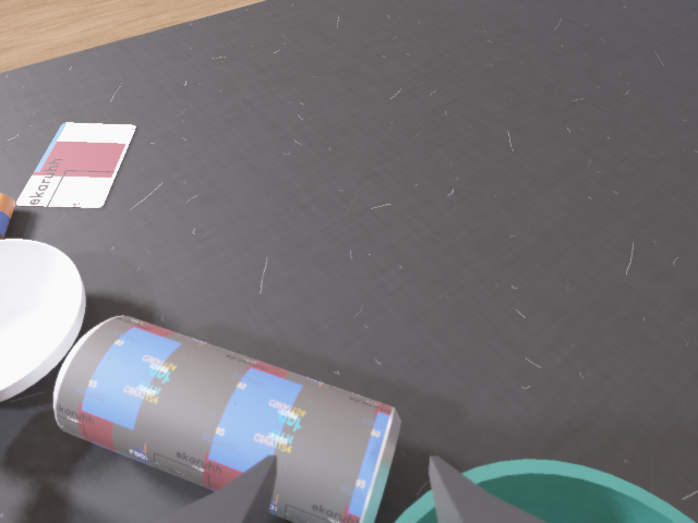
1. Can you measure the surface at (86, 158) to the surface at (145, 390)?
around 22.1 centimetres
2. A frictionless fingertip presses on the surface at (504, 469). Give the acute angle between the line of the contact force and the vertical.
around 1°
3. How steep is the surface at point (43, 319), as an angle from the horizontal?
around 0°
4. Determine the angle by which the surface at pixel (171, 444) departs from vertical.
around 41°
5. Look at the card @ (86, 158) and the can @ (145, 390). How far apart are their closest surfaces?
around 11.7 centimetres
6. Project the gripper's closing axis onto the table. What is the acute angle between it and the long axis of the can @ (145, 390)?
around 18°
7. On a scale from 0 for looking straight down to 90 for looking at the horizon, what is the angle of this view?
around 38°
